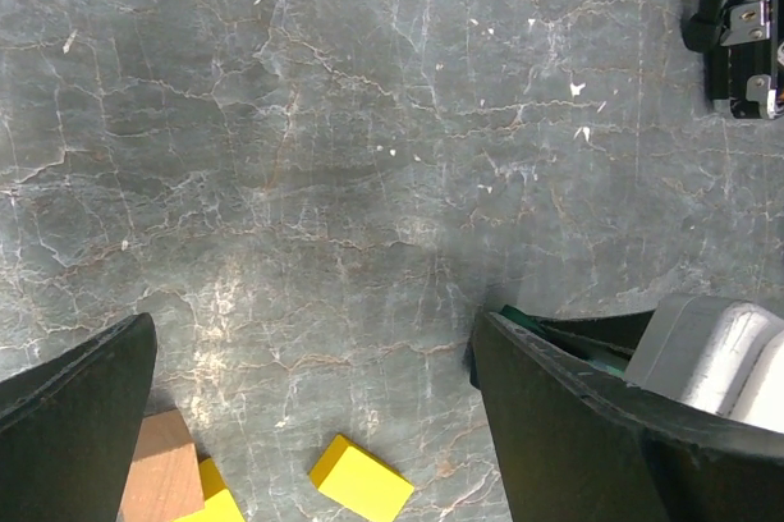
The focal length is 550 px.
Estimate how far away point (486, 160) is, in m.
0.27
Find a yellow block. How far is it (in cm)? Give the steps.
Location: (354, 479)
Edge pixels: (346, 505), (377, 458)
Size in pixels = sqrt((377 - 346)^2 + (505 - 458)^2) = 56 px
True size ≈ 2.6 cm
Depth = focal length * true size / size in pixels = 550 * 2.6 / 56 = 25.5 cm
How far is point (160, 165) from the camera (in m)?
0.21
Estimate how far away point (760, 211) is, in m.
0.39
